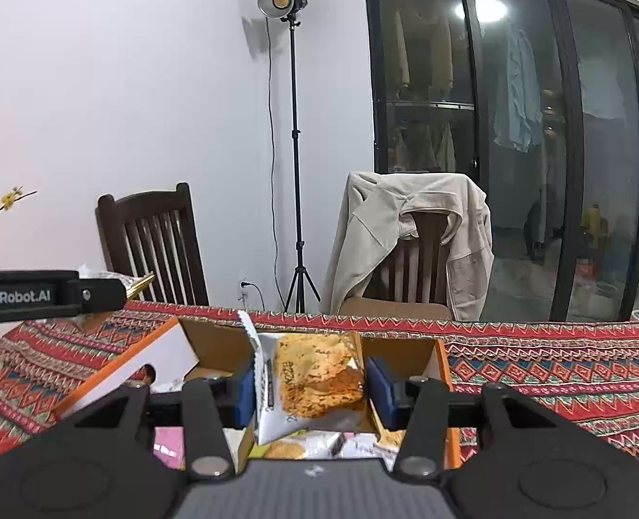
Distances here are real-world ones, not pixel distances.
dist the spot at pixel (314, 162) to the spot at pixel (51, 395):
158 cm
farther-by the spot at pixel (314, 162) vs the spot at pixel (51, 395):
139 cm
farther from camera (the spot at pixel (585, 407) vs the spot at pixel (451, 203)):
the spot at pixel (451, 203)
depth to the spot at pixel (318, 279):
187 cm
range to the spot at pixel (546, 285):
188 cm
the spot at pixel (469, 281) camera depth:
112 cm
